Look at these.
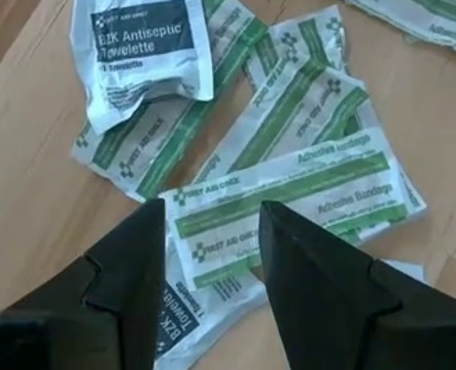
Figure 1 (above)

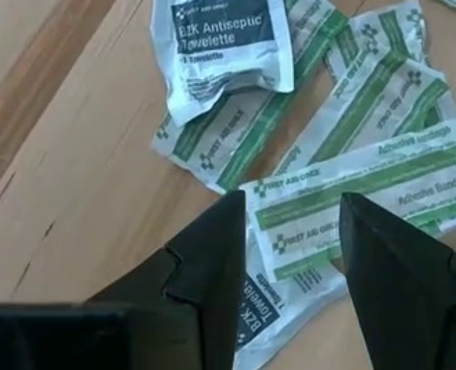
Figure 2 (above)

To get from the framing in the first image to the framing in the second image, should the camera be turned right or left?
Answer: left
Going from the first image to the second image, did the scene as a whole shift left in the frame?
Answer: no
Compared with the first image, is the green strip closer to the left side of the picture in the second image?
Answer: no
